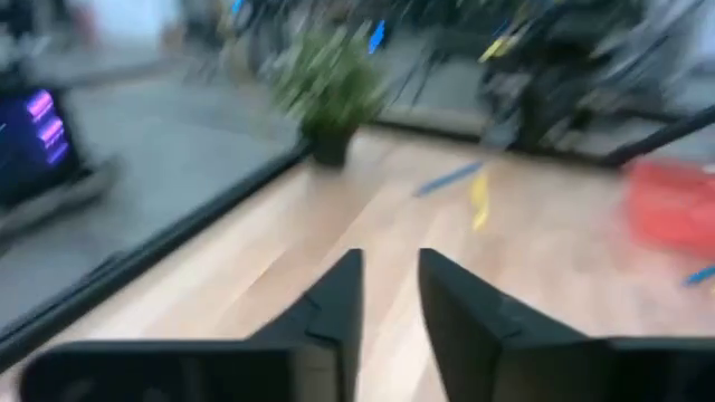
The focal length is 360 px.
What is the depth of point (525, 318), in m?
0.06
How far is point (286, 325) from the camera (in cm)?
6.2
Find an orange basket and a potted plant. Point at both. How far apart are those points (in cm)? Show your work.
Orange basket: pixel (671, 185), depth ~ 54.0 cm
Potted plant: pixel (329, 91), depth ~ 48.5 cm
Gap across the image ~ 52.7 cm
Depth gap = 54.0 - 48.5 = 5.5 cm
Total distance = sqrt(gap across the image**2 + depth gap**2) = sqrt(52.7**2 + 5.5**2) = 53.0 cm
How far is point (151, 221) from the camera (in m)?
1.92
